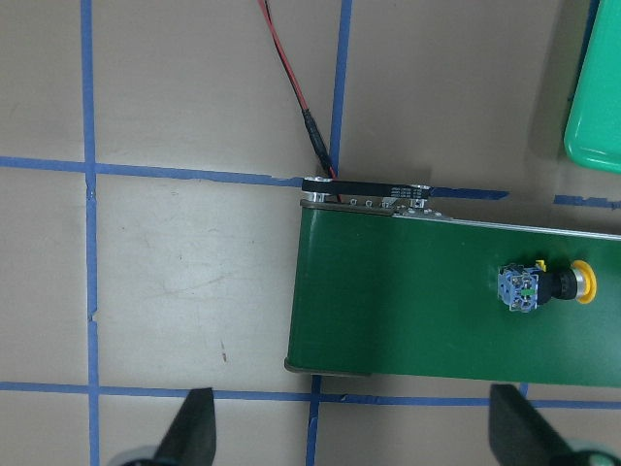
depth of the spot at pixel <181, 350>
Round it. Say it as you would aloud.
Forty-eight centimetres.

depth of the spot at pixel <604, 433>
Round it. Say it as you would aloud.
Fifty-four centimetres.

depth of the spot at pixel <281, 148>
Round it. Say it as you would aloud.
Forty-five centimetres.

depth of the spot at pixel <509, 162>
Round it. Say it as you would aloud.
Forty-six centimetres.

